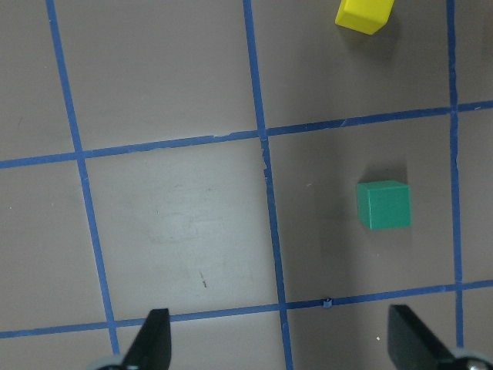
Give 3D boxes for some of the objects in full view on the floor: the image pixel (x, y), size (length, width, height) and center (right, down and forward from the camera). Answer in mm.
green cube: [385, 204]; [53, 52, 50]; [166, 21, 442] mm

